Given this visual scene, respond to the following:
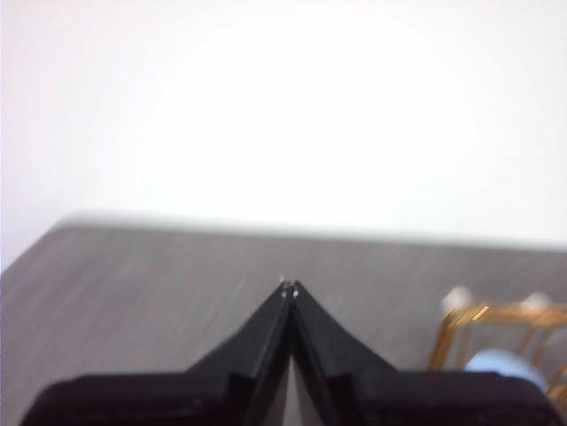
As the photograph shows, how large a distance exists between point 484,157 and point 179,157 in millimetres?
583

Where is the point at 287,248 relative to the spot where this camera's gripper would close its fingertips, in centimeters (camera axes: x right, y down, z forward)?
(-0.5, 4.2, 64.9)

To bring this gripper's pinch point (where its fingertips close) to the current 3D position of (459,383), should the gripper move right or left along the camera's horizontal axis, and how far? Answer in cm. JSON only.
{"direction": "right", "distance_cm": 2.3}

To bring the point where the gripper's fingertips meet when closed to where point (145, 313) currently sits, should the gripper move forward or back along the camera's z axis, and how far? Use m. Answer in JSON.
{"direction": "forward", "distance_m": 0.461}

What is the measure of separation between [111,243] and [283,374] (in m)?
0.735

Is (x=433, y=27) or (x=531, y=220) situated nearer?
(x=433, y=27)

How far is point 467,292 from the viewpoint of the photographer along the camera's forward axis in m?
0.678

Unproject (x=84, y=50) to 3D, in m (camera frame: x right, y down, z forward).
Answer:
(-0.356, -0.283, 0.701)

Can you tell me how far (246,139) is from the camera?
0.765m

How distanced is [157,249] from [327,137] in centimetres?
38.4

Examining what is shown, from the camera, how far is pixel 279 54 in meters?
0.695

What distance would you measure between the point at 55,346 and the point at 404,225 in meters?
0.641

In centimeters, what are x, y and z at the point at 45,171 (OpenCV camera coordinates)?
(-48.5, -8.3, 80.2)

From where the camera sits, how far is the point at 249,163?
0.786 m

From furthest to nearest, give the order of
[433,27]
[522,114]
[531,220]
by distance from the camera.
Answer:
[531,220], [522,114], [433,27]

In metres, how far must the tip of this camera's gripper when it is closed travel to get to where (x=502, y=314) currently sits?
0.315

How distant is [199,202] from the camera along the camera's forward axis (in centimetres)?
82.5

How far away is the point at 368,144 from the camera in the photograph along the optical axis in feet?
2.494

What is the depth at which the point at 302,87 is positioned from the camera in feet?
2.355

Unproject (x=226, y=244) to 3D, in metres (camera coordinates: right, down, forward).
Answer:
(-0.125, 0.061, 0.786)

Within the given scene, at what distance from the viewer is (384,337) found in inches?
22.51

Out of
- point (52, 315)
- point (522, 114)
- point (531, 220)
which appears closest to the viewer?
point (52, 315)

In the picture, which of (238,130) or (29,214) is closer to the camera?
(238,130)

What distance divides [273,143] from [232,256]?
0.228 meters

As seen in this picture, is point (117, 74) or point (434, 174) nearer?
point (117, 74)

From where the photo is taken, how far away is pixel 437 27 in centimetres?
66.7

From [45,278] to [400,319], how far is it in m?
0.572
